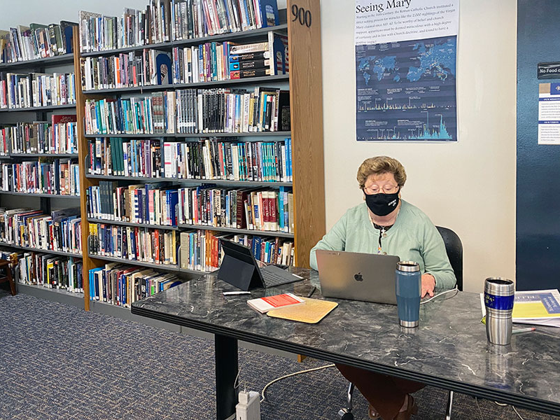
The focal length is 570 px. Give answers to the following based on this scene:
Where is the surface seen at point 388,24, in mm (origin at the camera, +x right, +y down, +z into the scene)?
(638, -1085, 3370)

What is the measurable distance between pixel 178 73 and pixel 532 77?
2.27 meters

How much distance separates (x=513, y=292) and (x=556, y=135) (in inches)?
51.1

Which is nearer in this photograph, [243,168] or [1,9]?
[243,168]

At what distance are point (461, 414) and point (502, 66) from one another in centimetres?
181

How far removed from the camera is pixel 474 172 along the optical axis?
3218mm

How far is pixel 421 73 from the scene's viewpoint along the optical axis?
329cm

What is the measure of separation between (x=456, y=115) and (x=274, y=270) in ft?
4.70

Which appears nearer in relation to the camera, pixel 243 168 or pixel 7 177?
pixel 243 168

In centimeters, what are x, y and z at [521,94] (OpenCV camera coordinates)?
(115, -55, 275)

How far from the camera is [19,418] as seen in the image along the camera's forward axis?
113 inches

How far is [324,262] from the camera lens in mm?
2150

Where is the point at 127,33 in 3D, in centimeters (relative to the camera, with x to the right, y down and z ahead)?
(-110, -127, 413)

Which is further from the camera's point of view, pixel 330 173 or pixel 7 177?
pixel 7 177

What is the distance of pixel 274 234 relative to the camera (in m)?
3.64

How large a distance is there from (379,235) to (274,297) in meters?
0.68

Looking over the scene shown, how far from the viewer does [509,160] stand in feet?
10.2

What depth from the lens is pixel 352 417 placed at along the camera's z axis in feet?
8.73

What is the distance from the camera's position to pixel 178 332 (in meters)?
4.04

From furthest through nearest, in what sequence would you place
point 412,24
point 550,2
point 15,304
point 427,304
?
point 15,304
point 412,24
point 550,2
point 427,304

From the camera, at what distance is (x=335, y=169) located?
12.1 ft

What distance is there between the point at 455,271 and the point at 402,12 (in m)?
1.58

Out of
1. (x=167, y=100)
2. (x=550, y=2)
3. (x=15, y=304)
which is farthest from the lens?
(x=15, y=304)
